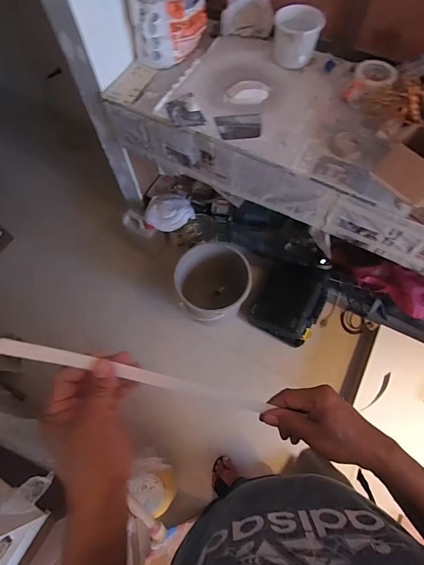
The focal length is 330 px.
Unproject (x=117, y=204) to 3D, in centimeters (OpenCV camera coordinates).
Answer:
(-57.2, -47.7, 200.5)

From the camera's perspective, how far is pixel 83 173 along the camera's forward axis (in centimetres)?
191.9

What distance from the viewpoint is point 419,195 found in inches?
30.20

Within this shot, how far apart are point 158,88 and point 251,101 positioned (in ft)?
0.983

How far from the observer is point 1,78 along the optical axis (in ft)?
5.526

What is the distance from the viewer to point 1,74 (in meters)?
1.674

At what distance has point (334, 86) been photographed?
103.1cm

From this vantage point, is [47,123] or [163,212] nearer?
[163,212]

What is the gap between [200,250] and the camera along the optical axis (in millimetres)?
1413

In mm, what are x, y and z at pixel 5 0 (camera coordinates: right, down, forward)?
(-970, -1325, 1550)

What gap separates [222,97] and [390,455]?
1040 mm

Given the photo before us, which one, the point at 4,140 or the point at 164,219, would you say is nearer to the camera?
the point at 164,219

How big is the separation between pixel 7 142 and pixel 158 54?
107.5 cm

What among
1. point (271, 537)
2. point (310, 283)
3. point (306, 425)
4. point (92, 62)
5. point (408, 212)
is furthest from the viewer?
point (310, 283)

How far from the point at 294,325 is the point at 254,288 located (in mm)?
284

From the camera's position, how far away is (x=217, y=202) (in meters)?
1.587

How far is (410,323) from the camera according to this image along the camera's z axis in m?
1.544

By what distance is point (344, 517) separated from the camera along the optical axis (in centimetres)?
30.7

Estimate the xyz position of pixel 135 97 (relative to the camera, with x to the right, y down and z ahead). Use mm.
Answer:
(-245, -589, 1051)

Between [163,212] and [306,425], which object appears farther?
[163,212]

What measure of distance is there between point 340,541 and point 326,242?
978 mm

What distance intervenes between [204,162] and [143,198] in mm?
609

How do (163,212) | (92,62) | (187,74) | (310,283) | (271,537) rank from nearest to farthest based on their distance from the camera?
(271,537) → (92,62) → (187,74) → (163,212) → (310,283)
